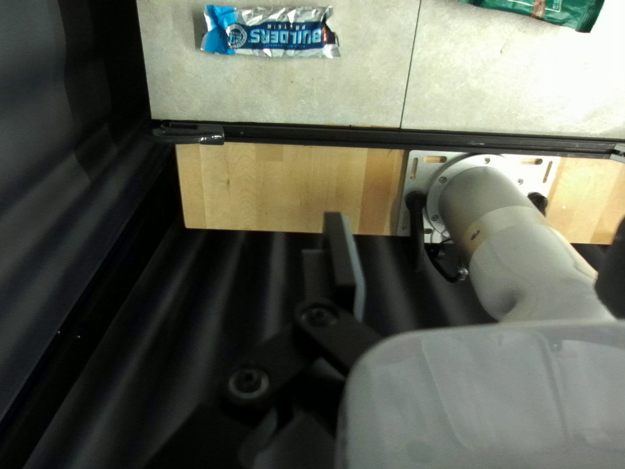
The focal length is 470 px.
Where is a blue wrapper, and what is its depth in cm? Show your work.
Pixel: (261, 31)
Edges: (207, 30), (332, 32)
Apparent size = √((332 − 207)² + (32 − 30)²) = 125 px
Physical size ≈ 13.4 cm
Depth = focal length × physical size / apparent size = 470 × 13.4 / 125 = 50.4 cm
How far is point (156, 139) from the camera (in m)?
0.560
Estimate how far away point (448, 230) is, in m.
0.545
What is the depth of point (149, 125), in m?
0.572
